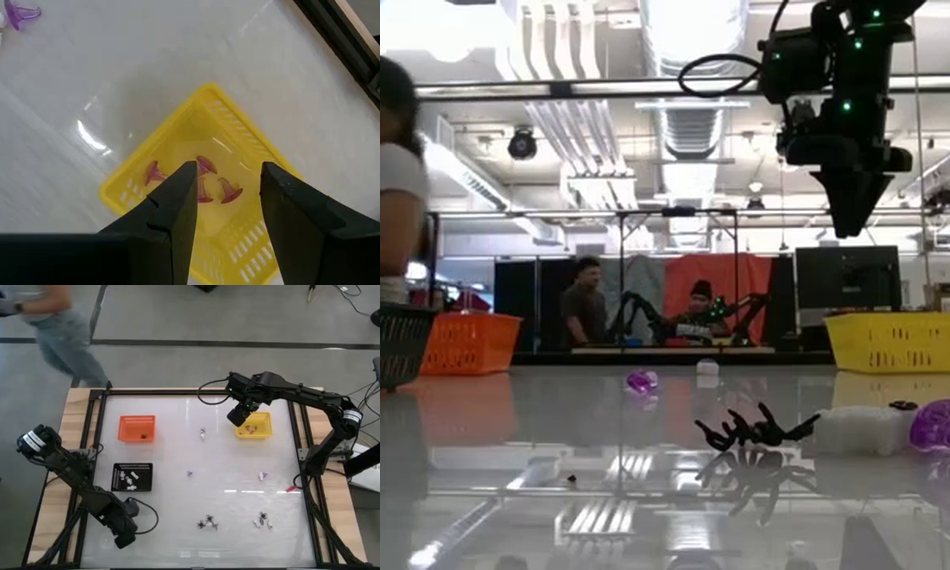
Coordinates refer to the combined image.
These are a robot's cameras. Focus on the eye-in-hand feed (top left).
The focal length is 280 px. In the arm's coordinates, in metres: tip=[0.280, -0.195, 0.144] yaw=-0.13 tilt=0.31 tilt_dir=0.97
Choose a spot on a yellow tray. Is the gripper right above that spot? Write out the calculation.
Yellow tray: pixel (181, 136)
Spot straight below the gripper: (196, 138)
Gap right in the image ≈ -0.014 m
Gap up in the image ≈ 0.001 m
Image right, in the arm's axes = (cos(yaw), sin(yaw)) = (cos(-0.13), sin(-0.13)) = (0.992, -0.130)
Image up, in the arm's axes = (-sin(yaw), cos(yaw)) = (0.130, 0.992)
Move = gap right × image right + gap up × image up = -0.014 × (0.992, -0.130) + 0.001 × (0.130, 0.992) = (-0.014, 0.003) m
New position = tip + move = (0.280, -0.195) + (-0.014, 0.003) = (0.266, -0.192) m
Length of the move = √((-0.014)² + 0.003²) = 0.014 m
Lined up (within 0.02 m)? 0.014 < 0.02, so yes
